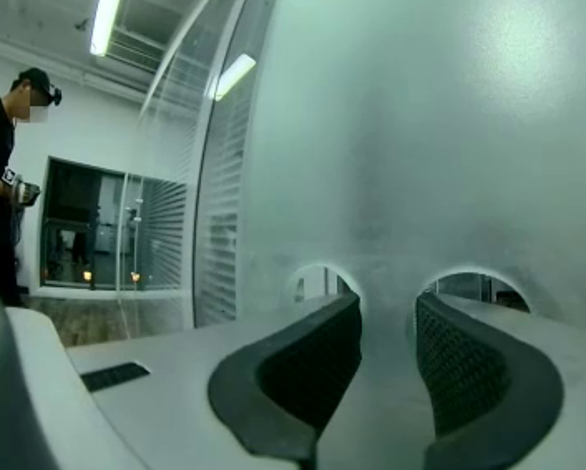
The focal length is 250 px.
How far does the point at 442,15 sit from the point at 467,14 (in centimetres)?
2.0

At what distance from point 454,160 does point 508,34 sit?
94 millimetres

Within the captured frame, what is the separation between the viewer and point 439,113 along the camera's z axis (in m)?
0.121

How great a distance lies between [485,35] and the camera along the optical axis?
0.090 m

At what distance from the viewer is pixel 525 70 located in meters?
0.080

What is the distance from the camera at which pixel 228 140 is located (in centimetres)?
48.4

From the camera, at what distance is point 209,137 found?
0.576 meters

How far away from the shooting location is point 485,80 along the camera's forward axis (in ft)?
0.320

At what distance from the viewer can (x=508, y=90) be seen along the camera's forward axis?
89 millimetres

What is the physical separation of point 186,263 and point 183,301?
4.10 inches

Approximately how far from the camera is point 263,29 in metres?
0.434

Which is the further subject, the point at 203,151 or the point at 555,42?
the point at 203,151

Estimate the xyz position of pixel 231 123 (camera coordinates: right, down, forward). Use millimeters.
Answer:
(-132, -211, 482)

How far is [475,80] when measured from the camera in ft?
0.334

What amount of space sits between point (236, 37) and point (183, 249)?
0.559 m

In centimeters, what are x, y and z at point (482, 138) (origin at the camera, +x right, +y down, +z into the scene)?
(10.5, -5.1, 10.6)

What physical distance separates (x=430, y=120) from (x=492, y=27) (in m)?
0.079

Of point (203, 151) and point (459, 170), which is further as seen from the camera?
point (203, 151)

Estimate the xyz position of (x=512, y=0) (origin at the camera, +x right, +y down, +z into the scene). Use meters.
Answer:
(0.130, -0.147, 0.071)

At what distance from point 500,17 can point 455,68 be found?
51 mm
